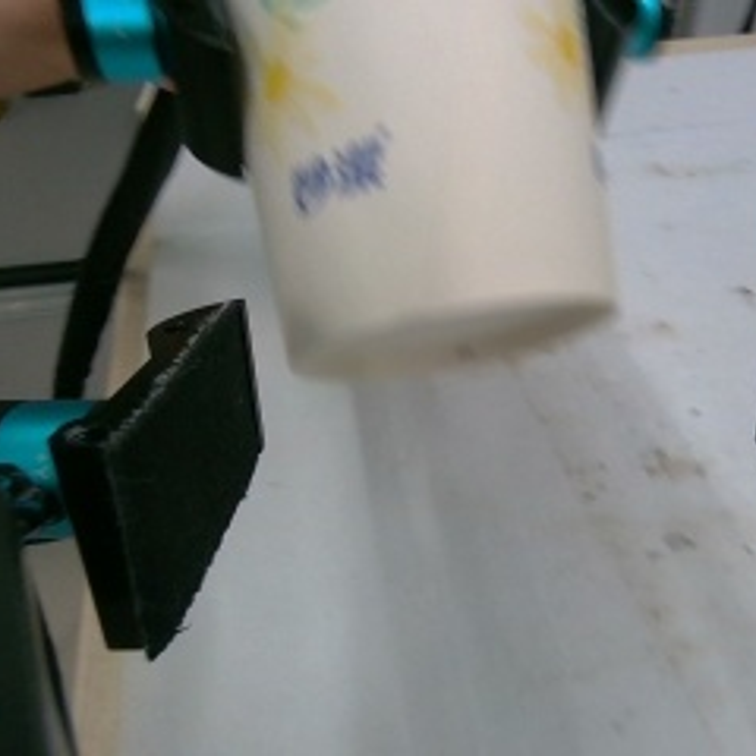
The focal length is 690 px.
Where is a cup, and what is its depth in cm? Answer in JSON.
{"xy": [436, 190], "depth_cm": 8.9}
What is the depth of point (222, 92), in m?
0.10
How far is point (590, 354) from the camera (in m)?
0.28
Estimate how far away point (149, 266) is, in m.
0.32
